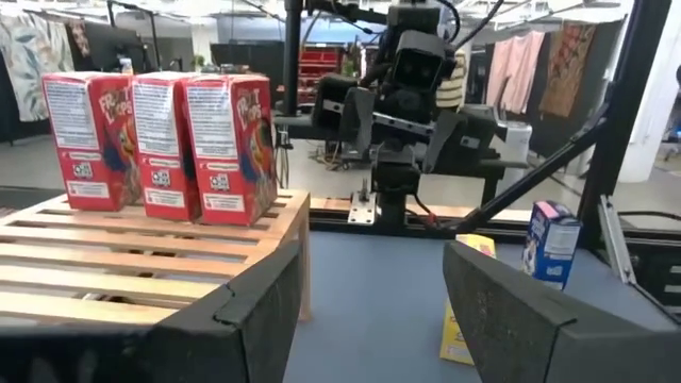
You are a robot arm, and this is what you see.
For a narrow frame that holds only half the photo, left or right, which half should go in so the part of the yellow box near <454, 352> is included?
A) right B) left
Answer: A)
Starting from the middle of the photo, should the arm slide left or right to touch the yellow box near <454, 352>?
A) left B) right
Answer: B)
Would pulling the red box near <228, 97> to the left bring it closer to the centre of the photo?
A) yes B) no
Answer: B)
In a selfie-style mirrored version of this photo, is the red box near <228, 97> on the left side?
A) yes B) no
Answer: B)
